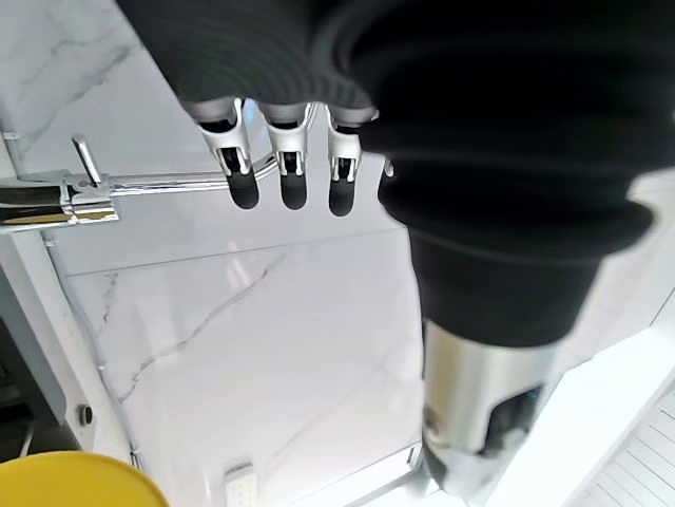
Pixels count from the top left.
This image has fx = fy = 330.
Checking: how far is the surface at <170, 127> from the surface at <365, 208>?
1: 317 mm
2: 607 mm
1
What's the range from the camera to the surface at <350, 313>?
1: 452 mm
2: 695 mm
2
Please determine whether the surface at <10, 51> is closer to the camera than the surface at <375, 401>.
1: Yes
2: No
1
